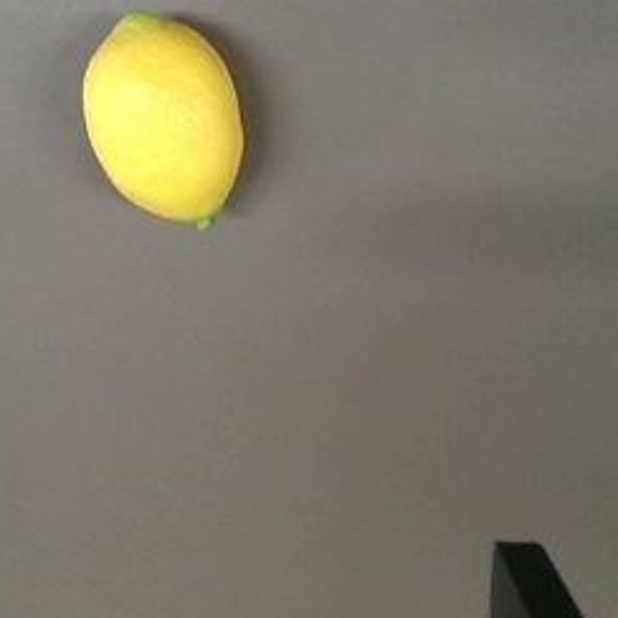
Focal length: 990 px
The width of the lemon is 0.065 m.
